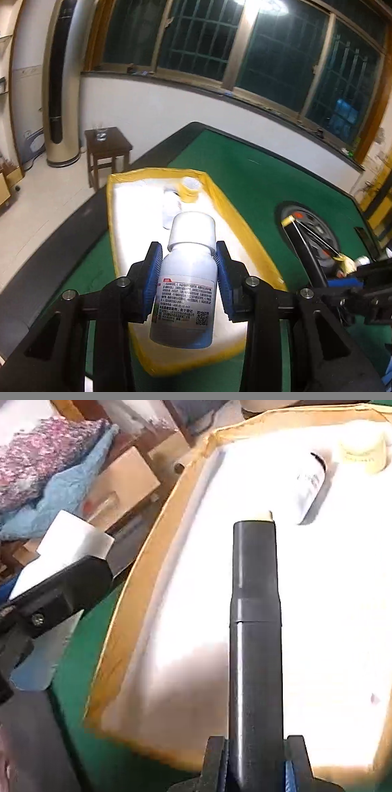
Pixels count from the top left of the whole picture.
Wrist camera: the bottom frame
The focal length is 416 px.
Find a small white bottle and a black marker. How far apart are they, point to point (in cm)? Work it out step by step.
Small white bottle: at (309, 486), depth ≈ 26.3 cm
Black marker: at (254, 700), depth ≈ 10.6 cm
Offset in the image plane ≈ 12.8 cm
Depth offset = 26.3 - 10.6 = 15.7 cm
Distance = √(offset in the image plane² + depth offset²) = √(12.8² + 15.7²) = 20.3 cm
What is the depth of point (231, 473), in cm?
31.9
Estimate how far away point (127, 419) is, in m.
1.626
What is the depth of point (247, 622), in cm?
11.2
